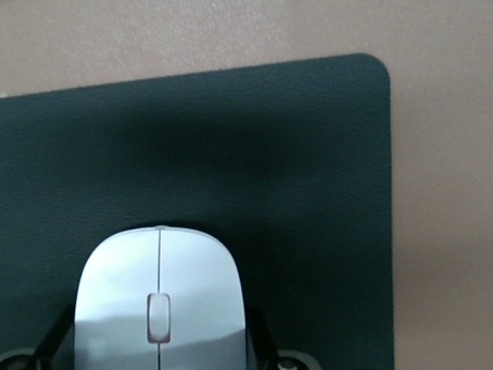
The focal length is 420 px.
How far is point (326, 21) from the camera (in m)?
0.140
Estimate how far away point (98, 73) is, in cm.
14.6
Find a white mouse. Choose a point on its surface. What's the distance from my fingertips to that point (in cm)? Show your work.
Where the fingertips would meet: at (162, 327), depth ≈ 16.4 cm
White mouse: at (160, 352), depth ≈ 14.0 cm
Forward = object depth − fingertip depth = 14.0 − 16.4 = -2.4 cm
Right of the fingertips ≈ 0.1 cm
Down from the fingertips ≈ -0.1 cm
Total distance = √(forward² + right² + down²) = √((-2.4)² + 0.1² + (-0.1)²) = 2.4 cm
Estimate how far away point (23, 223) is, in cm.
15.8
